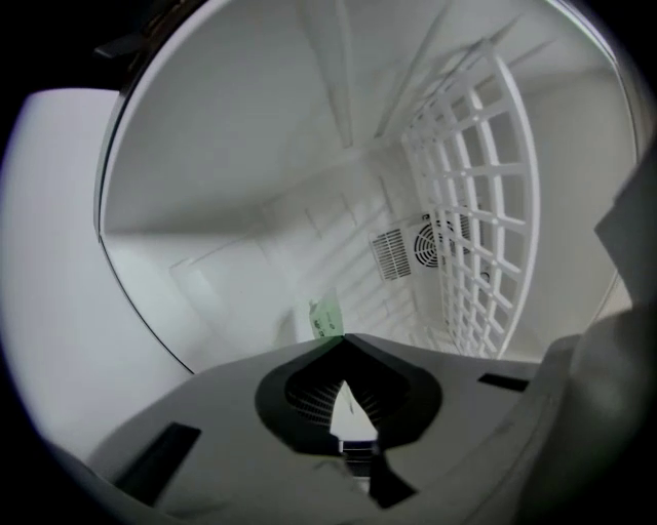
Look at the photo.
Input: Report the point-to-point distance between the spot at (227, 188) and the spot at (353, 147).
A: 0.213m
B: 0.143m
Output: B
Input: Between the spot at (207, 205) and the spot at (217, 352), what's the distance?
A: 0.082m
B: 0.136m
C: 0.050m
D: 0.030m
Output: B
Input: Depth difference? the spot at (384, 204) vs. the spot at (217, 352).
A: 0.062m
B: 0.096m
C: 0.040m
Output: B
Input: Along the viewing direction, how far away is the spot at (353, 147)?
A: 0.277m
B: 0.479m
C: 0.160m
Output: C
